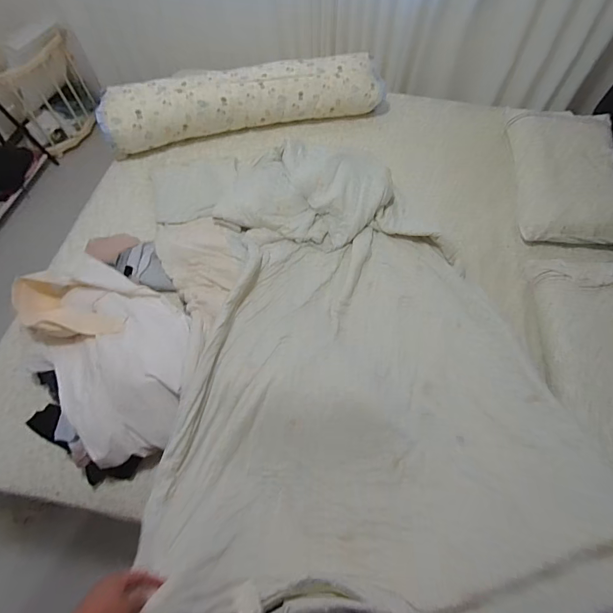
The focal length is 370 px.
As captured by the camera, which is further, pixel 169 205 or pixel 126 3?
pixel 126 3

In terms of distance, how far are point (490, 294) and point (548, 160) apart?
2.414 ft

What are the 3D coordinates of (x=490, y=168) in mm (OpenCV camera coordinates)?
(779, -589, 1476)

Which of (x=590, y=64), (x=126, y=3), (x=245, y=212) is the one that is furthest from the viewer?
(x=126, y=3)

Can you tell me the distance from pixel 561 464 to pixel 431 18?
1.794 meters

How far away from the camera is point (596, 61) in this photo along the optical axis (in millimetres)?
1541

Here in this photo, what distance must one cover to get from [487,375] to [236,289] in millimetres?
740

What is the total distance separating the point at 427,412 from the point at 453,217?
0.765 m

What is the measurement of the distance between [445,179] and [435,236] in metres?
0.391

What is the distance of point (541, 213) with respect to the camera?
4.259 feet

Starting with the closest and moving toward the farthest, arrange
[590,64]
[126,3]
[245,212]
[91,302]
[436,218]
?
[91,302] → [245,212] → [436,218] → [590,64] → [126,3]

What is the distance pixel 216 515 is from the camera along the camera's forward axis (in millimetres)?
860

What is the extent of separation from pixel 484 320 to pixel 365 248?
443 mm

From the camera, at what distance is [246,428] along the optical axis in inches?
37.77

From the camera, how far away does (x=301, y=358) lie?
1031mm

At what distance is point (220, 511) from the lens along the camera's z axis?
0.869 meters

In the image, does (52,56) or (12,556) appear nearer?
(12,556)

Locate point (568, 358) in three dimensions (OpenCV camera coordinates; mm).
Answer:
(744, 140, 1023)

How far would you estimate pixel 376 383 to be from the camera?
101.6cm

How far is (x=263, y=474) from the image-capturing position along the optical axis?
93.9cm

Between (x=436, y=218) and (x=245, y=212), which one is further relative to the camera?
(x=436, y=218)

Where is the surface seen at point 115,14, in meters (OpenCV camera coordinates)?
(-0.954, -1.481, 1.818)

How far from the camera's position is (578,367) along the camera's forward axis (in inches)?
39.46
